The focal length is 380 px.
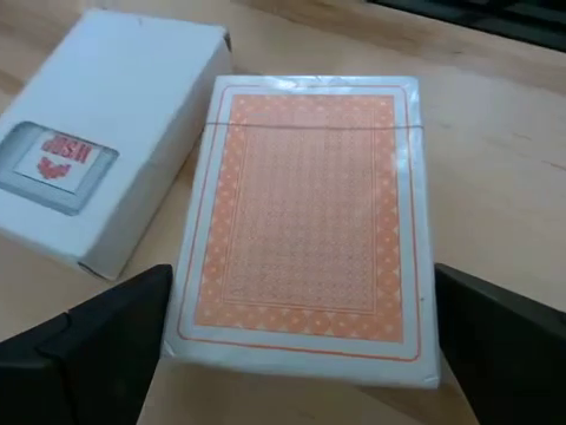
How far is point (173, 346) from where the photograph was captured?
0.305 ft

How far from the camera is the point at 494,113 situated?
0.449ft

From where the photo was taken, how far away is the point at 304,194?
109 millimetres

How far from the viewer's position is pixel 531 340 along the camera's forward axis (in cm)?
7.1

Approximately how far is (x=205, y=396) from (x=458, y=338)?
0.068 m

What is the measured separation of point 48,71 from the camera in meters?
0.137

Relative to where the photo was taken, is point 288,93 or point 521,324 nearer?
point 521,324

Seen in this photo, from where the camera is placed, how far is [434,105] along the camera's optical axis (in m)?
0.140

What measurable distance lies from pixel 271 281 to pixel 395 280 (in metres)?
0.031

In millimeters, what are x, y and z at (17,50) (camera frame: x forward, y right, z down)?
(173, -124, -76)

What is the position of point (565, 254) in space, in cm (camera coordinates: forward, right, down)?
(11.4, 8.3, 1.2)

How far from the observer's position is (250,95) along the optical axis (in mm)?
126

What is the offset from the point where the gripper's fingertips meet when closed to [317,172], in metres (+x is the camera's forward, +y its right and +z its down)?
(0.001, 0.004, -0.032)

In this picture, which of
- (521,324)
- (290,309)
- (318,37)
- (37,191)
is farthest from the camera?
(318,37)

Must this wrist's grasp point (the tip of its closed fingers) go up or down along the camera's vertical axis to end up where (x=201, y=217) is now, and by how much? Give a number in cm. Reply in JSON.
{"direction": "up", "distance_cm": 1.9}

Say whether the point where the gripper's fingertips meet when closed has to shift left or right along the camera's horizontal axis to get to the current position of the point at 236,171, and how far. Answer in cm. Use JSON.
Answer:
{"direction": "left", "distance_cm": 2.0}

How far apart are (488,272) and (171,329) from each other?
0.091 metres

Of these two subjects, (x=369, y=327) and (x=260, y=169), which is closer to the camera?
(x=369, y=327)

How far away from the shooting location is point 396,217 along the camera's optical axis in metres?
0.103

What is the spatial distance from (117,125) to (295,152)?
0.196 ft

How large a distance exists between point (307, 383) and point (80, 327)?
0.206 feet

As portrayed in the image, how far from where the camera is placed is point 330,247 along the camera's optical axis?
101 mm

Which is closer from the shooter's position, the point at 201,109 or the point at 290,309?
the point at 290,309

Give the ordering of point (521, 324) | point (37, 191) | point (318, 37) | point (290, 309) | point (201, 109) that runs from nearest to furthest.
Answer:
1. point (521, 324)
2. point (290, 309)
3. point (37, 191)
4. point (201, 109)
5. point (318, 37)

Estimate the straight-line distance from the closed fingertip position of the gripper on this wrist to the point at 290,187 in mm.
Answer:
28

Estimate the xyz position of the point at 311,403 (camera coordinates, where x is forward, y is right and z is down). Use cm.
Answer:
(10.2, 0.8, 5.1)

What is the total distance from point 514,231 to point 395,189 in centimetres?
4.3
